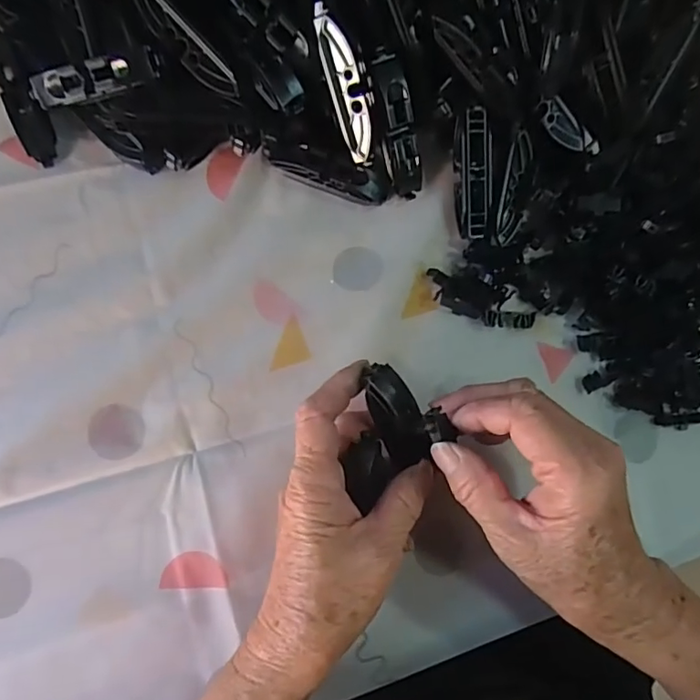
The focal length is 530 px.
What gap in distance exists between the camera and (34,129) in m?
0.325

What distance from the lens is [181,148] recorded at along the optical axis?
0.325 metres

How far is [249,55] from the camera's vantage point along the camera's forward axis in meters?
0.302

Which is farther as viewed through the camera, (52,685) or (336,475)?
(52,685)

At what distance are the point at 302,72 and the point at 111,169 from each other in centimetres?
13.0

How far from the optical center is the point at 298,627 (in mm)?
229

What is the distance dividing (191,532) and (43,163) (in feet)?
0.772

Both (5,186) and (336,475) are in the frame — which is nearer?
(336,475)

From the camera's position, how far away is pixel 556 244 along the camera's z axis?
0.346 meters

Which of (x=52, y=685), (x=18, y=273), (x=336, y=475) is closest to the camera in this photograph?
(x=336, y=475)

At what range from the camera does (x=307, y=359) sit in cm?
32.4

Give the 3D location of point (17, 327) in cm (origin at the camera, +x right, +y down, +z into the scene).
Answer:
(-19.2, -1.2, 31.5)

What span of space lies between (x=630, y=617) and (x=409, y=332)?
0.191m

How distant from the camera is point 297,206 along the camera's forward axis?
1.134 ft

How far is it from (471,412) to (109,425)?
20.7 centimetres

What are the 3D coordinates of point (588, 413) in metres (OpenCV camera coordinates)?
(0.153, 0.041, 0.335)

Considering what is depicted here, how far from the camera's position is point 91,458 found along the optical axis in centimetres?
30.6

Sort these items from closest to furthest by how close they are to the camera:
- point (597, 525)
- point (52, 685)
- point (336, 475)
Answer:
point (597, 525) → point (336, 475) → point (52, 685)

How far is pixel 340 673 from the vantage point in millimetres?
295

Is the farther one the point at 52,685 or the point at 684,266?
the point at 684,266

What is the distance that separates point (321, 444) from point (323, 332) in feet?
0.301

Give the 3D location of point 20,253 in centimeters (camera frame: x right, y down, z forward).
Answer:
(-19.3, -5.6, 32.2)

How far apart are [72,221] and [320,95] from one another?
0.164 metres
